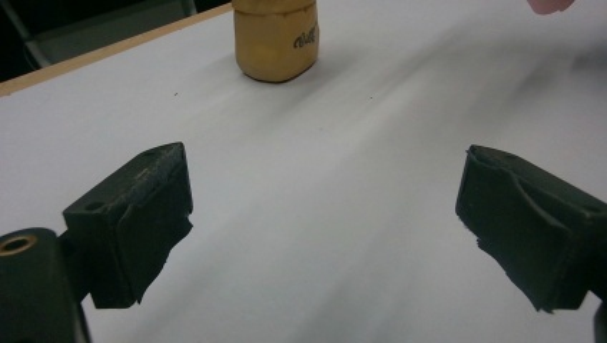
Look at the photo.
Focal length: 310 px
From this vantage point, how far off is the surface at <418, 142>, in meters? About 0.214 meters.
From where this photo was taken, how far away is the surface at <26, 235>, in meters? About 0.062 meters.
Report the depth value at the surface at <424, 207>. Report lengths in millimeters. About 172 millimeters.
